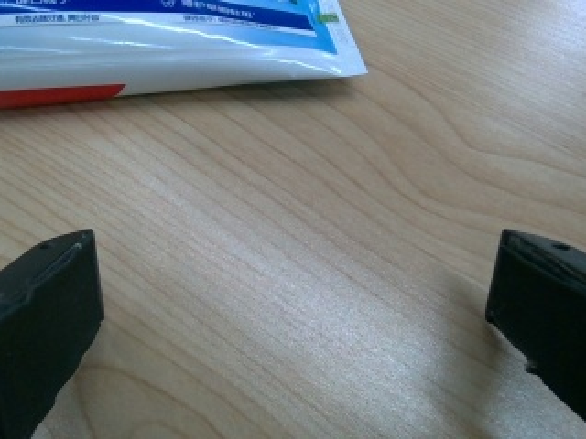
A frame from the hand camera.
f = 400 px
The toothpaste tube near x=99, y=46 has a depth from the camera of 11 cm.
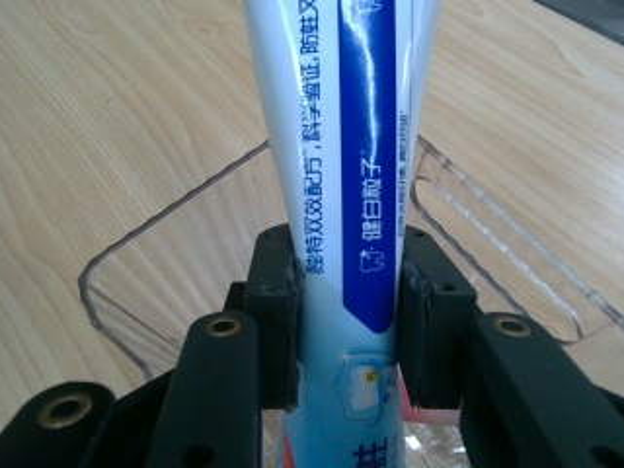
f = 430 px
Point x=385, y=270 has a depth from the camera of 8 cm.
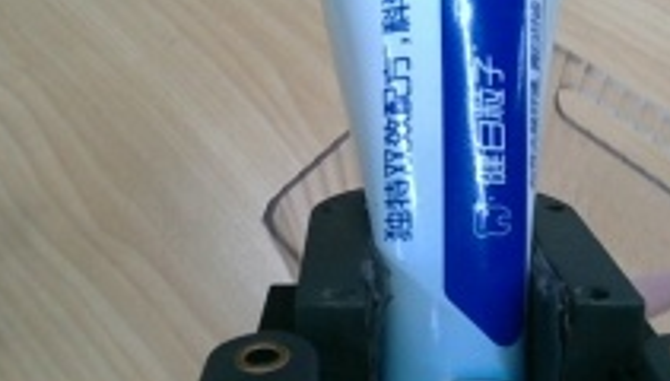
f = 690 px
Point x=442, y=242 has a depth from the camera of 8 cm.
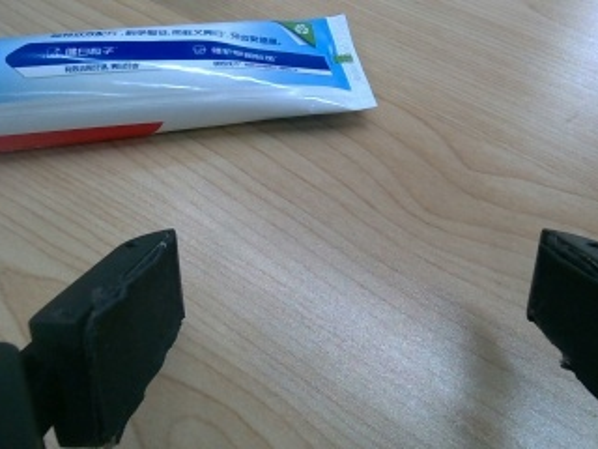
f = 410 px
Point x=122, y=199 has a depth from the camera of 15 cm.
